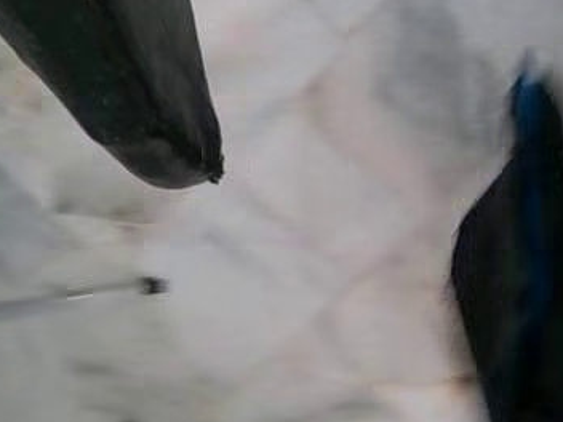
Operator: How much further away from here is the spot at pixel 355,266 than the spot at pixel 95,66? In inches, please.
Robot: 31.5
Operator: Can you estimate how far the spot at pixel 115,80 is from the spot at pixel 355,266? In inches, please.
Robot: 32.0
Operator: Which is the far one, the spot at pixel 287,419 or the spot at pixel 115,80?
Robot: spot at pixel 287,419
